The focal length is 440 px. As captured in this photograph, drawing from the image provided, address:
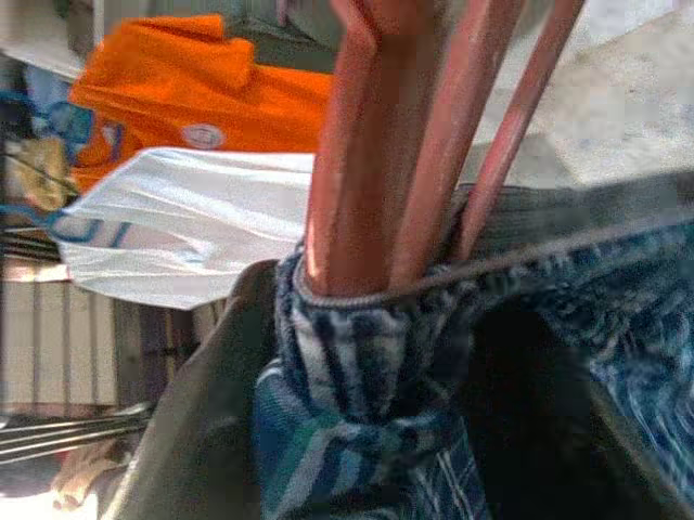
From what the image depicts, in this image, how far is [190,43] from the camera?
664 mm

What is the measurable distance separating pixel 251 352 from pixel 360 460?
22 mm

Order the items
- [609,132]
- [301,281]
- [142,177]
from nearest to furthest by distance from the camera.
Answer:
[301,281] < [142,177] < [609,132]

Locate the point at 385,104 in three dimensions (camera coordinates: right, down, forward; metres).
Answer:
(0.005, -0.021, 0.061)

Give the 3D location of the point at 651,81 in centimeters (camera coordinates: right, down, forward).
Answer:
(50.1, -29.6, 73.7)

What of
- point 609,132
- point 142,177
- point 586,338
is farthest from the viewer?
point 609,132

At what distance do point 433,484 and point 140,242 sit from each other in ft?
2.413

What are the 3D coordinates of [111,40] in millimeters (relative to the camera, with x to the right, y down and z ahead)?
(-343, -312, 629)

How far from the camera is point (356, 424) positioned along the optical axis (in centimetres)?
6.2

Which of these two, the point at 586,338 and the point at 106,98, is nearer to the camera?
the point at 586,338

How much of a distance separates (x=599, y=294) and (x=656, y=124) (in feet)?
2.684

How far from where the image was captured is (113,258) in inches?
28.64

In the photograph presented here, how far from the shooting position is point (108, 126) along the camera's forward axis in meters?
0.718

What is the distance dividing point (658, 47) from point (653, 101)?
0.088 m

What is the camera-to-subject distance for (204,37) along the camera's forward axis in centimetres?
67.8

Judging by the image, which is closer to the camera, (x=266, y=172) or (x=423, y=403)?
(x=423, y=403)

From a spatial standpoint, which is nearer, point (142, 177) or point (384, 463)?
point (384, 463)

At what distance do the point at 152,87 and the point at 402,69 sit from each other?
726mm

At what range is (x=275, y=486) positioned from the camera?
2.30 inches

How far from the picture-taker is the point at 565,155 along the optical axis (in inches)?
32.99

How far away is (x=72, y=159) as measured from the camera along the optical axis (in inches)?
29.43

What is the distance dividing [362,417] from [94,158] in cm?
83.3

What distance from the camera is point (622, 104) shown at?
767 millimetres
